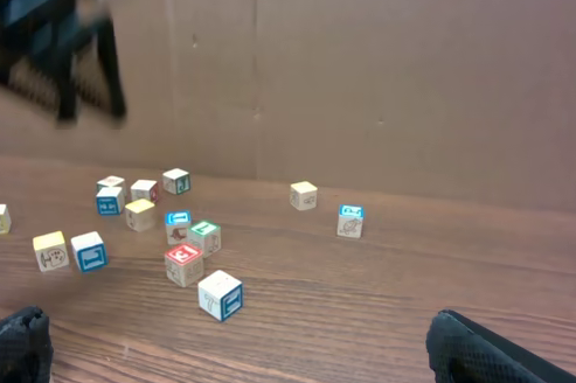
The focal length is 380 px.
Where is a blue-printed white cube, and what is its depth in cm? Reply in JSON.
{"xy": [221, 294], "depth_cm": 34.3}
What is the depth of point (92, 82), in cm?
27.9
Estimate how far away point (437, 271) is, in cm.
41.7
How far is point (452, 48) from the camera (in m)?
0.502
